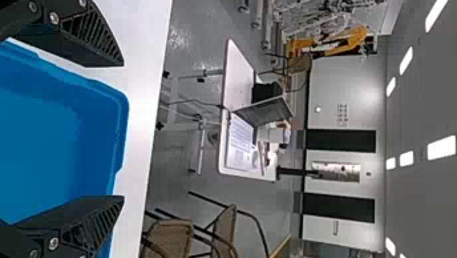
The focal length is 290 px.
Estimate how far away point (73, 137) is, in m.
0.460
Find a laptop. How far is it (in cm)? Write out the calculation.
Pixel: (270, 111)
Opposite edges: (226, 160), (274, 98)
Apparent size = sqrt((274 - 226)^2 + (160 - 98)^2) = 78 px
Real size ≈ 33.5 cm
Depth = focal length * real size / apparent size = 290 * 33.5 / 78 = 124.6 cm
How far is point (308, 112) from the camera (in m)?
8.133
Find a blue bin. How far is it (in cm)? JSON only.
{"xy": [55, 113], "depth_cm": 43.1}
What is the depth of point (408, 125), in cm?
625.5
